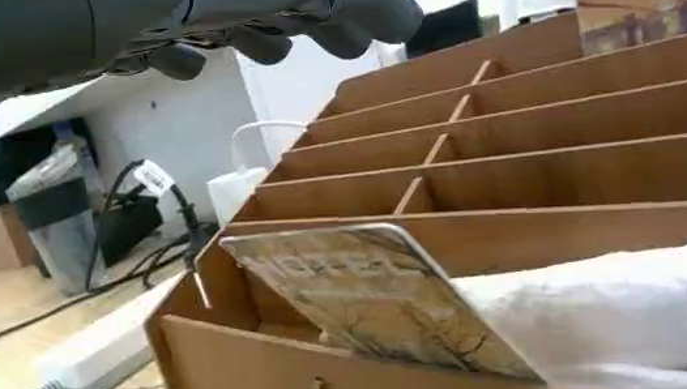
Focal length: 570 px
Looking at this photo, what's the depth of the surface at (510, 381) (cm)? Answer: ~12.8 centimetres
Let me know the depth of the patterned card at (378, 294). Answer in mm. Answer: ~121 millimetres
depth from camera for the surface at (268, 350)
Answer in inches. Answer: ~7.0 inches
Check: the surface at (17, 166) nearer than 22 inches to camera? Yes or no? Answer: no
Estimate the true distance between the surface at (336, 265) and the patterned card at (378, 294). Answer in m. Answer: ~0.012 metres
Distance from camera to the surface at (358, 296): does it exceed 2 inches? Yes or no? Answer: yes
